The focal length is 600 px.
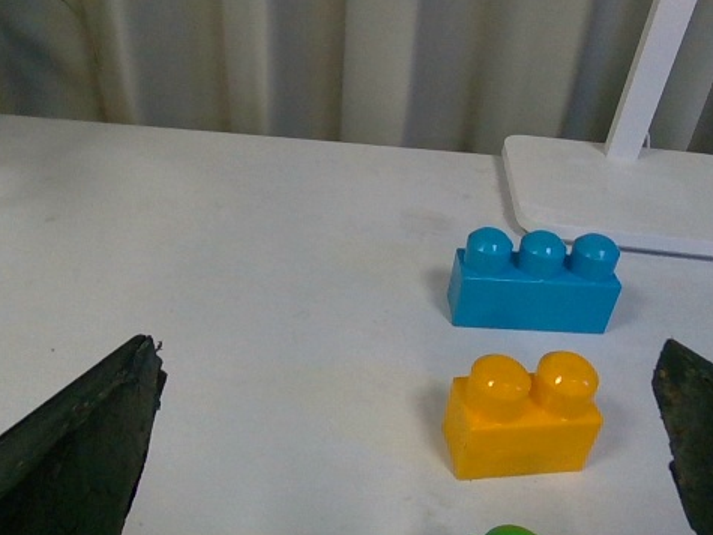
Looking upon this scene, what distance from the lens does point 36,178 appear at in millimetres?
503

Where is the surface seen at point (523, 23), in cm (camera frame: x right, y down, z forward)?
(16.0, -23.4, 56.9)

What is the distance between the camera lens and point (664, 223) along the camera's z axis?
18.54 inches

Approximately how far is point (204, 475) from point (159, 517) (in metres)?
0.027

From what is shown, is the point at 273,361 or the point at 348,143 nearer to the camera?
the point at 273,361

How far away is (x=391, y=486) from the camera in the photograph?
283mm

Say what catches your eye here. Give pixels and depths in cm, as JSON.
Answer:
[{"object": "yellow block", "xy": [523, 414], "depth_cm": 27.1}]

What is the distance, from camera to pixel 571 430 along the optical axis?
0.275m

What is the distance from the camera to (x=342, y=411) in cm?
31.8

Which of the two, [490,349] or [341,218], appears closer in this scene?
[490,349]

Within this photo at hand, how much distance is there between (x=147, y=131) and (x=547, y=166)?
0.394 metres

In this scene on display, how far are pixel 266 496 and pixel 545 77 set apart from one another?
1.597 feet

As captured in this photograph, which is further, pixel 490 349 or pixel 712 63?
pixel 712 63

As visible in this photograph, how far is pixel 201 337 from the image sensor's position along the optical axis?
1.178 feet

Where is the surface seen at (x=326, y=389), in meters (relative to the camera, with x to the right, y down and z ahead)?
(-0.016, 0.067, 0.330)

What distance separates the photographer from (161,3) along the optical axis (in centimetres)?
57.9

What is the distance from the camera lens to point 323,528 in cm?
26.4

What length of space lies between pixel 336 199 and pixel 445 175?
4.58 inches
